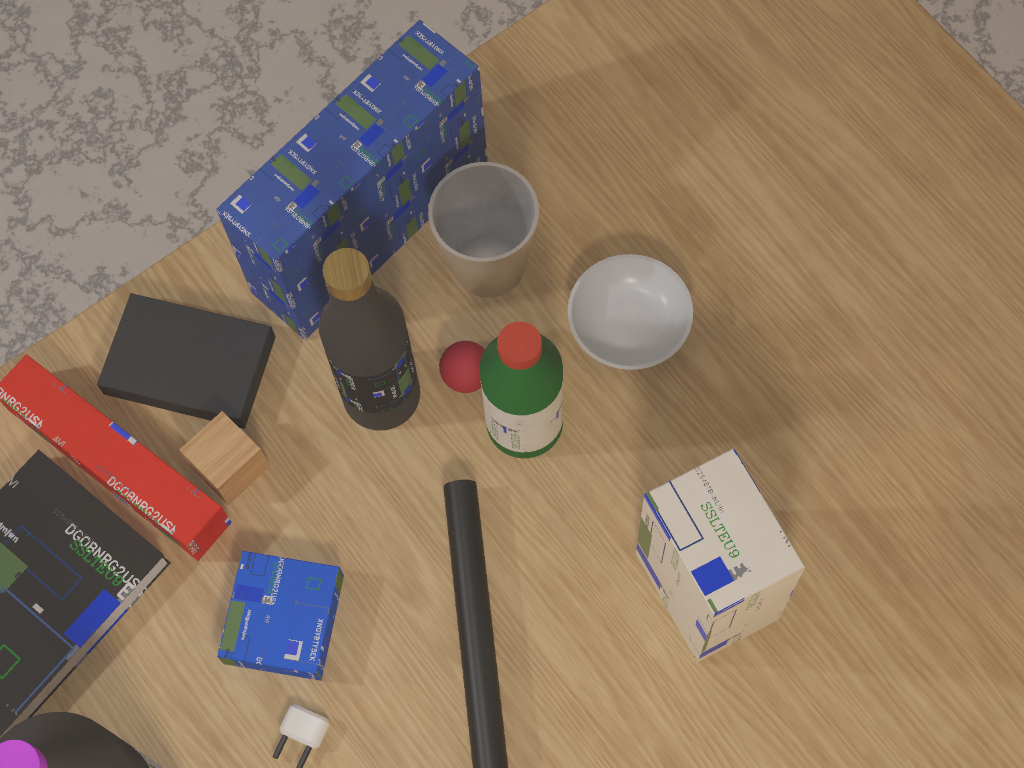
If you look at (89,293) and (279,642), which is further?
(89,293)

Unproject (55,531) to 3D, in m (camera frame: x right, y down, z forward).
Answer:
(-0.336, 0.108, 1.281)

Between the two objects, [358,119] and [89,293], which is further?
[89,293]

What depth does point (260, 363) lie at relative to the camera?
132.9 cm

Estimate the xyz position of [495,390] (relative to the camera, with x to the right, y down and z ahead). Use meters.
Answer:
(-0.011, 0.005, 1.207)

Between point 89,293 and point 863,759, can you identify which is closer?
point 863,759

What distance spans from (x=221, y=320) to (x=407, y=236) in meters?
0.160

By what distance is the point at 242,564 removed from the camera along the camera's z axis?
126.3cm

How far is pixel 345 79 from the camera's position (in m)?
2.134

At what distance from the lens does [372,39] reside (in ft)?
7.063

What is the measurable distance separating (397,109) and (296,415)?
0.249 meters

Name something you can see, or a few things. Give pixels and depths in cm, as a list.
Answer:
- box [186, 360]: 132.6 cm

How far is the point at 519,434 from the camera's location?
1.263m

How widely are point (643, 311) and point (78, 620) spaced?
1.581ft

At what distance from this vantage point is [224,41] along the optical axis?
2.158 meters

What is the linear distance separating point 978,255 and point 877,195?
0.301ft

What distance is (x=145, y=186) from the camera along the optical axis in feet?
6.857

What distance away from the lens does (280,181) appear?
123.6 cm
